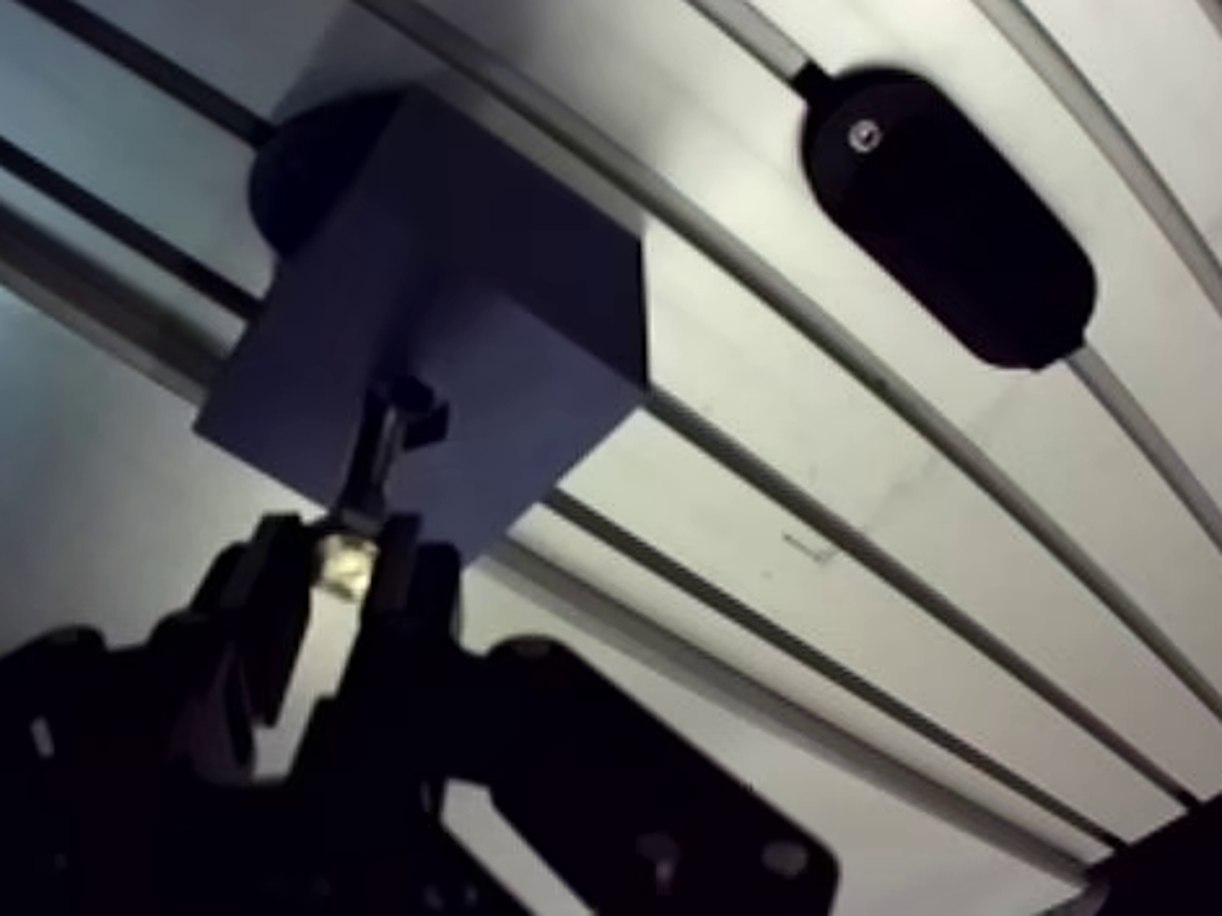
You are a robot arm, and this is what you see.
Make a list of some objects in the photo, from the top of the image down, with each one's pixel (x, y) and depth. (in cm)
1. black round object: [312, 159], 24.0 cm
2. black oval device: [901, 169], 22.7 cm
3. dark blue box: [447, 258], 19.0 cm

